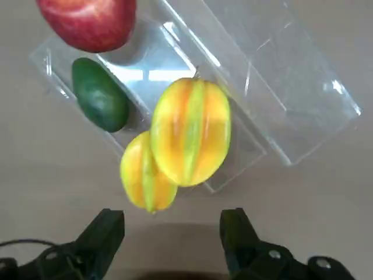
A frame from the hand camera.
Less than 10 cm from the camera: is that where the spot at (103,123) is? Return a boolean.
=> false
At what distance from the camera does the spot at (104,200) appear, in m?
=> 0.370 m
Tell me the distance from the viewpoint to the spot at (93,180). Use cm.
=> 36.4 cm
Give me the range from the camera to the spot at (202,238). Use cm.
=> 38.0 cm
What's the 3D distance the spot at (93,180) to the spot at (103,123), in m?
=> 0.138 m
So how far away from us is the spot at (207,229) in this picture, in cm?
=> 37.7 cm
